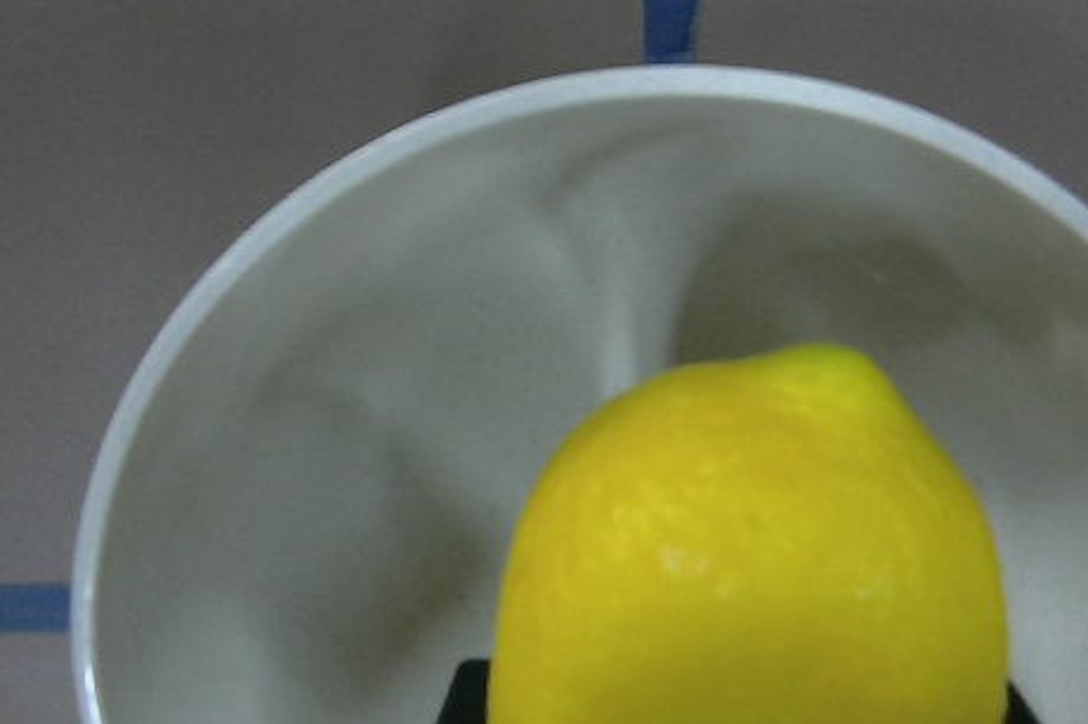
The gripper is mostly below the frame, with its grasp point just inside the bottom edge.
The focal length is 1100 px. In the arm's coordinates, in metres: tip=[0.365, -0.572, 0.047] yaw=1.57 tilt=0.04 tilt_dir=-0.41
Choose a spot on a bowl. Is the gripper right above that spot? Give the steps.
Bowl: pixel (336, 428)
Going straight down, the gripper lands at: (718, 706)
Error right in the image: about -0.060 m
Error up in the image: about 0.037 m
Image right, in the arm's axes = (cos(yaw), sin(yaw)) = (cos(1.57), sin(1.57)) = (0.001, 1.000)
Image up, in the arm's axes = (-sin(yaw), cos(yaw)) = (-1.000, 0.001)
Move = error right * image right + error up * image up = -0.060 * (0.001, 1.000) + 0.037 * (-1.000, 0.001) = (-0.037, -0.060) m
Target = tip + move = (0.365, -0.572) + (-0.037, -0.060) = (0.328, -0.632) m
Distance to move = sqrt((-0.037)^2 + (-0.060)^2) = 0.070 m
Lined up (within 0.02 m)? 0.070 >= 0.02, so no
